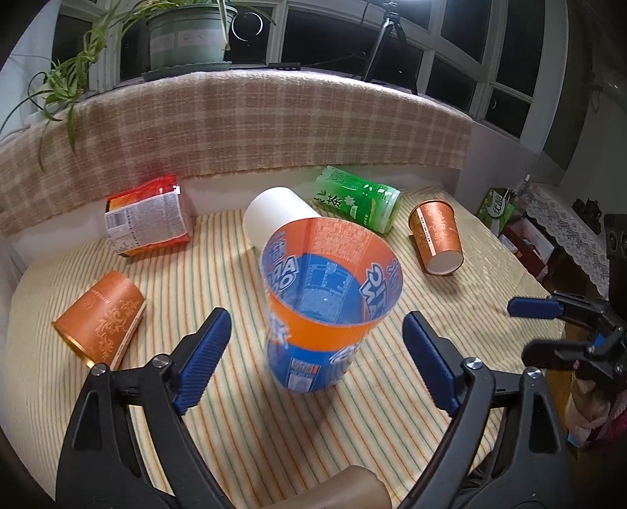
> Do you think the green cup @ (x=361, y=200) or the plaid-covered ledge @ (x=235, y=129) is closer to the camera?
plaid-covered ledge
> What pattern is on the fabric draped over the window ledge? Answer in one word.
Plaid
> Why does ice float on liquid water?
Water expands as it freezes, so ice is less dense than liquid water.
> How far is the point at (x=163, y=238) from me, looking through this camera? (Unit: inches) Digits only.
9.1
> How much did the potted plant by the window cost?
Can't tell from the photo.
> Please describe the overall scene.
A dark gripper with blue pads reaches over a cloth-covered surface where several cups and a red packet are scattered. Behind them is a fabric-covered ledge with a potted plant and a tripod in front of dark windows. Some more items sit off to the right.
